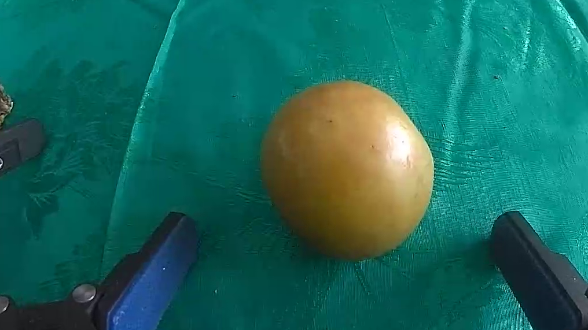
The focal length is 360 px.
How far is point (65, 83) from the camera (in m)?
0.15
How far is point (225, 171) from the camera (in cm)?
12.2
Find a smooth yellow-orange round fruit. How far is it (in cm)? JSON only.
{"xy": [348, 169], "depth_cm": 7.7}
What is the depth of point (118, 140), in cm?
12.9
